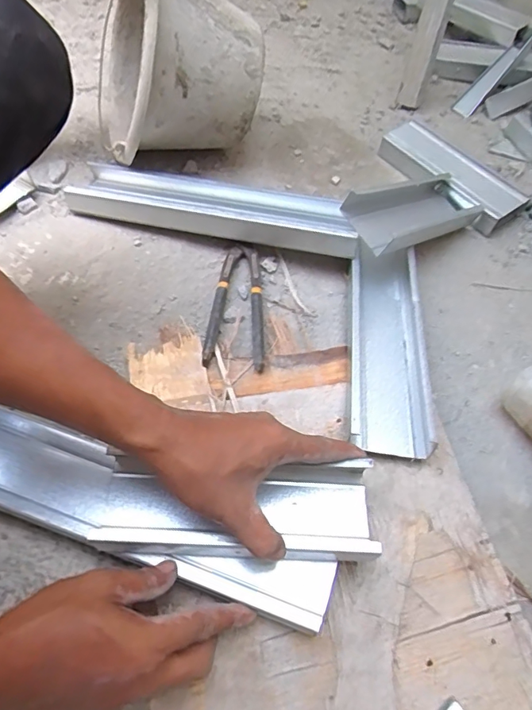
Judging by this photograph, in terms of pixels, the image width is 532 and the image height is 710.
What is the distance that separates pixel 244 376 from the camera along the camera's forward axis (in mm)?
506

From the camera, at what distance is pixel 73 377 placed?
0.302 meters

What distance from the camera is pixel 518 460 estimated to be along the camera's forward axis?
1.594ft

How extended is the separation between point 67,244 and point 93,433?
1.238 feet

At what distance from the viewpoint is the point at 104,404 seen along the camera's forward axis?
308mm

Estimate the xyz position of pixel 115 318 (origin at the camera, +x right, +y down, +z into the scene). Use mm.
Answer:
(-173, -42, 548)

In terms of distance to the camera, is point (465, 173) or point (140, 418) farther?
point (465, 173)

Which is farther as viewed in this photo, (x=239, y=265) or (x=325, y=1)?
(x=325, y=1)

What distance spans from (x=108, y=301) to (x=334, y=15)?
86.8 centimetres

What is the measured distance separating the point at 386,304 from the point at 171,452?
1.160 feet

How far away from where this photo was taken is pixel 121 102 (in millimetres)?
731

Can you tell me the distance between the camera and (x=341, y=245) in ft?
1.829

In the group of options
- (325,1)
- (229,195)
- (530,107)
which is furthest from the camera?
(325,1)

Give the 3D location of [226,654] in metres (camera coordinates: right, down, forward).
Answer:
(-0.030, 0.231, 0.368)

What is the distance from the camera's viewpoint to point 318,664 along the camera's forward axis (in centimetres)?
36.9

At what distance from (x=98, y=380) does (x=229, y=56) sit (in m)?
0.474

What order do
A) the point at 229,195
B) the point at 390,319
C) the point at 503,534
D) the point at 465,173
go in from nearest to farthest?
the point at 503,534
the point at 390,319
the point at 229,195
the point at 465,173

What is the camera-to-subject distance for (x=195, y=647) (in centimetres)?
33.0

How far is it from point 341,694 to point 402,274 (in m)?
0.438

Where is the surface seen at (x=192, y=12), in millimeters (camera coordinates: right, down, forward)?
(-85, -395, 549)

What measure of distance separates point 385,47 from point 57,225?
75.1cm

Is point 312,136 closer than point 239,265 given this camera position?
No

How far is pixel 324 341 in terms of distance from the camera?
552 millimetres
